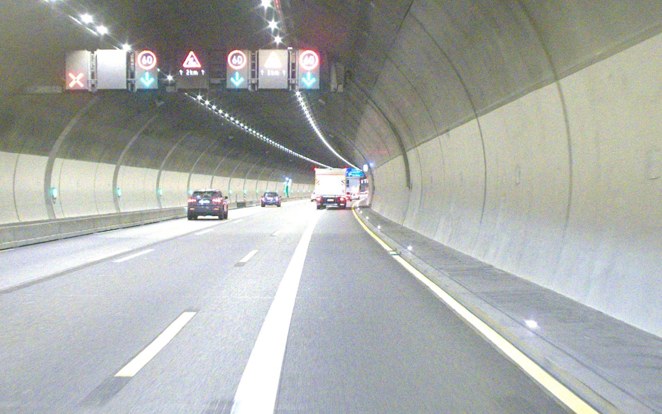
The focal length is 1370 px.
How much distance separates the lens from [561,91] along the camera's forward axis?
66.3 feet

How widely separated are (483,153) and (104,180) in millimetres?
49177

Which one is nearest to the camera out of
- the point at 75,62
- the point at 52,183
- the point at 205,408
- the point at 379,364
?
the point at 205,408

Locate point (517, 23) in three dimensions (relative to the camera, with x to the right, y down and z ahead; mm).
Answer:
(2876, -2814, 21189)

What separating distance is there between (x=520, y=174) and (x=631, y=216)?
9.70m

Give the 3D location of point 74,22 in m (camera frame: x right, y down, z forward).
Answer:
(-8.82, -6.30, 47.05)

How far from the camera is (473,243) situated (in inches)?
1250

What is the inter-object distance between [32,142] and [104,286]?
38.9 meters

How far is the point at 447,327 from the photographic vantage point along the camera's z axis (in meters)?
15.4

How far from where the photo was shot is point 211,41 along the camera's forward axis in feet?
203

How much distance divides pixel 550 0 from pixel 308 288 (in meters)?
5.99

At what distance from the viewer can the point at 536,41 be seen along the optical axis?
2053cm

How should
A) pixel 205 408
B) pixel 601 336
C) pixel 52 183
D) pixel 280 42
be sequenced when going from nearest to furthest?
pixel 205 408 → pixel 601 336 → pixel 280 42 → pixel 52 183

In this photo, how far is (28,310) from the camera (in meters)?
16.7

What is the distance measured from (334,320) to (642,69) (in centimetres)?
454

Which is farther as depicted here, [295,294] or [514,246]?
[514,246]

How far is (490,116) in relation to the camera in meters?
28.9

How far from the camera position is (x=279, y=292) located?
20318 mm

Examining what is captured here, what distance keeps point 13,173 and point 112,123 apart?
16656 millimetres

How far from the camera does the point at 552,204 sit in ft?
71.6

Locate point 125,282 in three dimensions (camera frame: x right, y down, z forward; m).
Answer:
(-3.31, 1.20, 22.02)

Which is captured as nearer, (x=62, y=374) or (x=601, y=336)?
(x=62, y=374)

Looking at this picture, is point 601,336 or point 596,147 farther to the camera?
point 596,147
